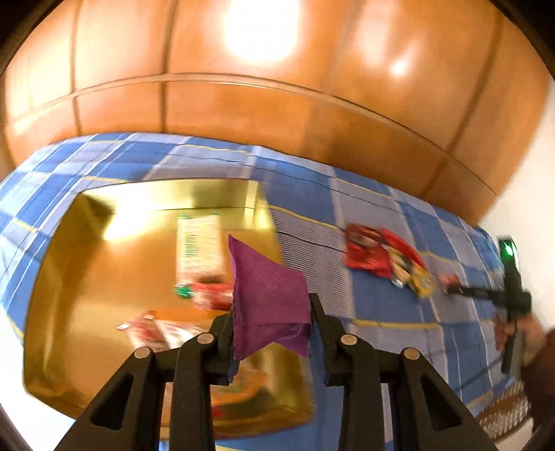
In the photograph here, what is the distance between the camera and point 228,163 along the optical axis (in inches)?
14.80

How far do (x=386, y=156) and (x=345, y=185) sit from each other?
0.172m

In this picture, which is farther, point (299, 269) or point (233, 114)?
point (233, 114)

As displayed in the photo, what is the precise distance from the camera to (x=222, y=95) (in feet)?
1.268

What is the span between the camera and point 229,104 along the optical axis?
1.322 ft

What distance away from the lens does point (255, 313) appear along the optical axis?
91 millimetres

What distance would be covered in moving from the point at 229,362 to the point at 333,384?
38mm

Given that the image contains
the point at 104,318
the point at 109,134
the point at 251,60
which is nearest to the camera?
the point at 104,318

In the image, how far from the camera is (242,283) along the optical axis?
99mm

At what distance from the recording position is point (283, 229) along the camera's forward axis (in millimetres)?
295

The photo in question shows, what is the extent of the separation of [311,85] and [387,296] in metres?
0.429

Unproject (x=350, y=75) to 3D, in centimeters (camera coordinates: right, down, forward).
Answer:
(15.8, -35.4, 33.0)

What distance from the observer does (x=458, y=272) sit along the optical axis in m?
0.344

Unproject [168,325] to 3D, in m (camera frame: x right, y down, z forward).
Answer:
(-0.083, 0.065, 0.141)

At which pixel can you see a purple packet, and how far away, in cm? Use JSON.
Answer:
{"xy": [267, 295], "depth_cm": 9.8}

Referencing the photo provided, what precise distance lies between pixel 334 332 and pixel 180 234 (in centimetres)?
20.8

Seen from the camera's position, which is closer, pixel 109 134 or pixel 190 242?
pixel 190 242

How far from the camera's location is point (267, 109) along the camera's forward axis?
412 millimetres

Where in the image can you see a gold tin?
(69, 278)
